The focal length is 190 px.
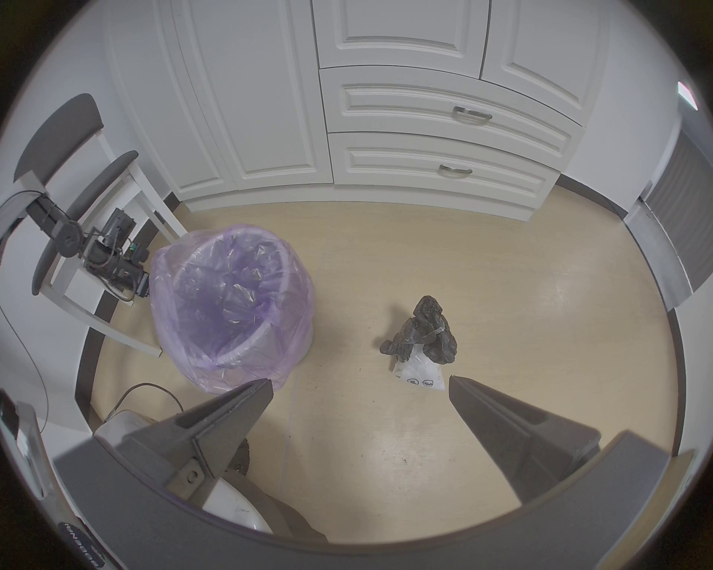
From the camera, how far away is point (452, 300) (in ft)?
1.552

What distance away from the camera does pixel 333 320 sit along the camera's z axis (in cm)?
46.3

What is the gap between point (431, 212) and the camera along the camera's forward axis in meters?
0.653

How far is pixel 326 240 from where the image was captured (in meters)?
0.601

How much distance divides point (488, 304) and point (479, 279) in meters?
0.081

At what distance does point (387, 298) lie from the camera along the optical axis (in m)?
0.486

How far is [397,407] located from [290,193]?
77.0 cm

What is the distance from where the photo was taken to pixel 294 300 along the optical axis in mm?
243

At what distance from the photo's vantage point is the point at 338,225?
634 mm

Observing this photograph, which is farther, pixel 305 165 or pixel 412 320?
pixel 305 165

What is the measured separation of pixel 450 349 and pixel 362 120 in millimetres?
586

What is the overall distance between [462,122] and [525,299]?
0.533 meters

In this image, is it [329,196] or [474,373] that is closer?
[474,373]

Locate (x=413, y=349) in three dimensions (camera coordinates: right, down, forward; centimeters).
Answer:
(10.5, 11.5, 33.4)

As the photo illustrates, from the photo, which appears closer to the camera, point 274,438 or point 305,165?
point 274,438

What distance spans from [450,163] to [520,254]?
39.1cm

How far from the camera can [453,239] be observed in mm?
583

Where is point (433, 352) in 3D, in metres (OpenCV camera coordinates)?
(0.127, 0.109, 0.293)

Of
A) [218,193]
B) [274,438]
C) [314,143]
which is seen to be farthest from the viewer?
[218,193]

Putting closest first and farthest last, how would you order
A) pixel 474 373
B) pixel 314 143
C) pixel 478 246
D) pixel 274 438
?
1. pixel 274 438
2. pixel 474 373
3. pixel 314 143
4. pixel 478 246

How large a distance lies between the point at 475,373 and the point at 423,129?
0.639 meters

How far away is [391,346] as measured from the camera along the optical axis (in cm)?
34.8

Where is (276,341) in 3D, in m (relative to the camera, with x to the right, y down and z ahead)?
(-0.095, 0.067, 0.216)
